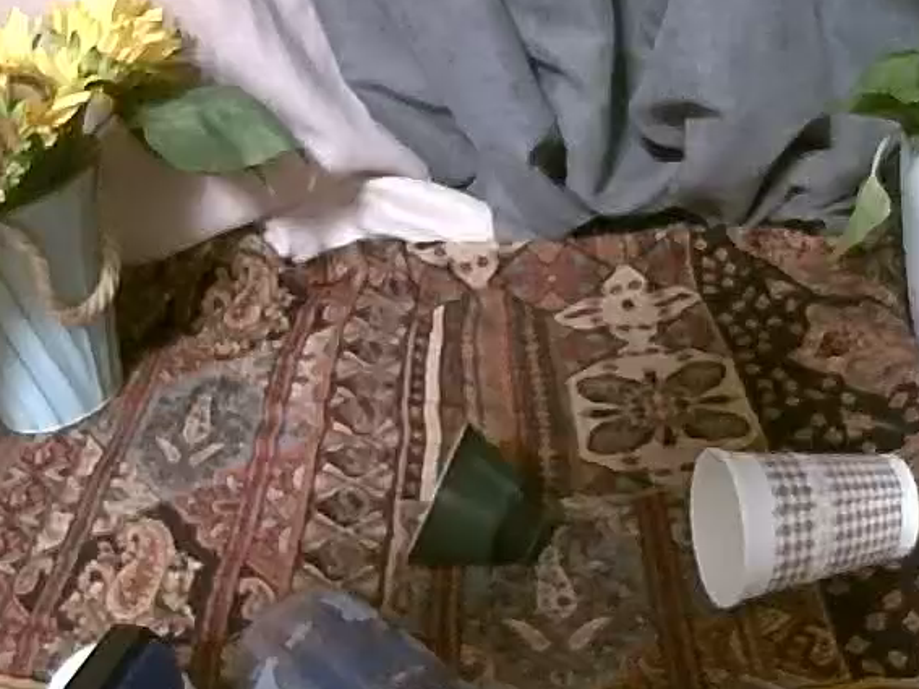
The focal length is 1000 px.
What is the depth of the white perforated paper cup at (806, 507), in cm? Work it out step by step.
Real size ~ 5.6 cm
Edge pixels: (806, 454), (806, 581)
Size in pixels = 581 - 454 = 127 px
Distance = focal length * real size / size in pixels = 1000 * 5.6 / 127 = 44.1 cm
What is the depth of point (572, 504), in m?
0.52
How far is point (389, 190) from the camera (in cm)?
71.7
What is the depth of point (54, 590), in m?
0.48
